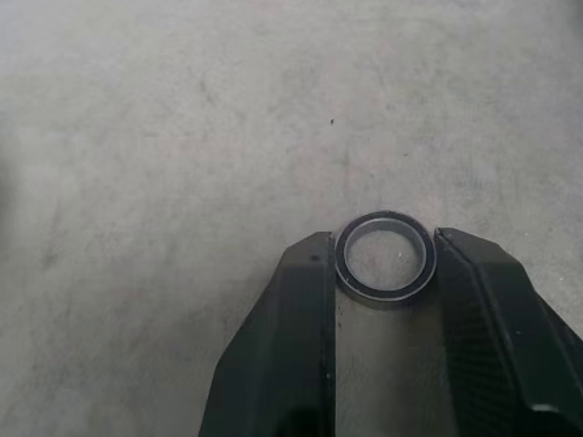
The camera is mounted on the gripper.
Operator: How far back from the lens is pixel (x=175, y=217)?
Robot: 11.7 cm
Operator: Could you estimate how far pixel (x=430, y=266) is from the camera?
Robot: 10.0 cm
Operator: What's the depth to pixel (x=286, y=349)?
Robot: 6.9 cm
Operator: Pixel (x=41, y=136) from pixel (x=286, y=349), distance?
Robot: 10.2 cm
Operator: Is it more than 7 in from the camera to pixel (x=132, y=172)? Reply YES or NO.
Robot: NO
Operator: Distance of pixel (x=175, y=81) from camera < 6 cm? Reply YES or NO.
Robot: NO
